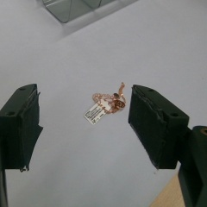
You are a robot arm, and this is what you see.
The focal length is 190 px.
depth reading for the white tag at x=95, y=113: 21 cm
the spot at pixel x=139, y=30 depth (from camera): 30 cm
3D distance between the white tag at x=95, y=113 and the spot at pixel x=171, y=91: 11 cm
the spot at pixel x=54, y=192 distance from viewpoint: 16 cm
